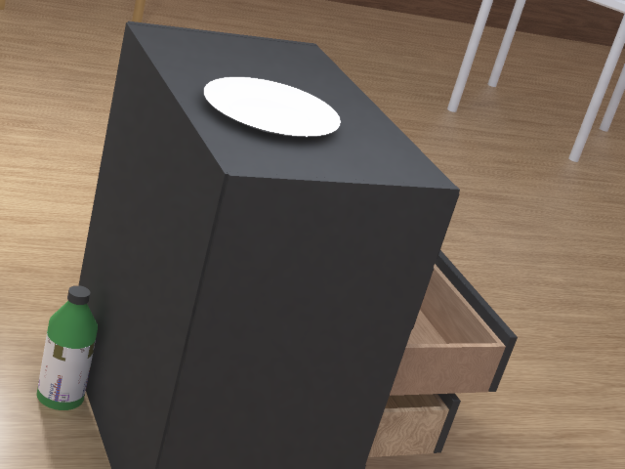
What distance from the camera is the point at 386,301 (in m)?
1.352

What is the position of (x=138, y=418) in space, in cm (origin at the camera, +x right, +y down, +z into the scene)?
(-22.3, 23.6, 142.7)

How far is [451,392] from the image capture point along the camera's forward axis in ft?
4.926

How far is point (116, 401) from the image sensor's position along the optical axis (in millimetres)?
1518

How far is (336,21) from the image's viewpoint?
3.769 meters

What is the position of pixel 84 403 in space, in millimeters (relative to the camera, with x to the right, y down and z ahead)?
(-336, 248, 1640)

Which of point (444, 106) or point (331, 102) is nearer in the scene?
point (331, 102)

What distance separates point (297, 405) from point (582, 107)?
246.8cm

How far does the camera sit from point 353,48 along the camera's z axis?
3548 millimetres

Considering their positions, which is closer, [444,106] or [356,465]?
[356,465]

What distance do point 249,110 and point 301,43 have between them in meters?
0.336

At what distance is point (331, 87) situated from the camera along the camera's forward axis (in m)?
1.512

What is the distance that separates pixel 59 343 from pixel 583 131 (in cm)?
193.1

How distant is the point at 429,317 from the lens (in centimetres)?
165.5

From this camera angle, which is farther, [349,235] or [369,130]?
[369,130]

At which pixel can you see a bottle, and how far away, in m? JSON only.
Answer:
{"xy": [67, 353], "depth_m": 1.567}

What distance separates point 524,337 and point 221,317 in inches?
40.37

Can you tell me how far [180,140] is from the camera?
1315 millimetres
